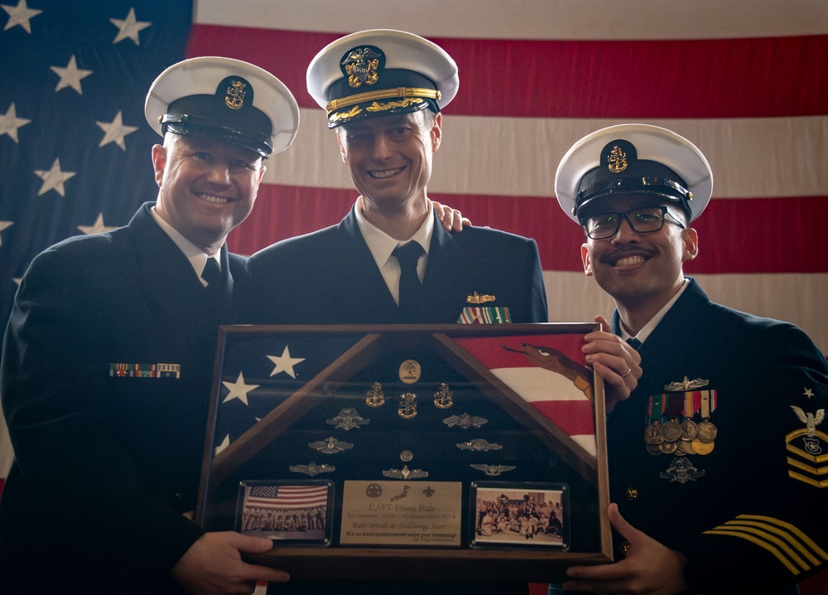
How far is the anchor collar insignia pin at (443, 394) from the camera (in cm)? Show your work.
Opposite edges: (444, 382), (444, 409)
Physical size ≈ 5.8 cm
Apparent size = 409 - 382 = 27 px
Focal length ≈ 710 px
Distance from the camera = focal length * physical size / apparent size = 710 * 5.8 / 27 = 152.5 cm
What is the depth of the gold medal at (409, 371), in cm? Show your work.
Opposite edges: (409, 359), (409, 384)
Physical size ≈ 5.6 cm
Apparent size = 384 - 359 = 25 px
Distance from the camera = focal length * physical size / apparent size = 710 * 5.6 / 25 = 159.0 cm
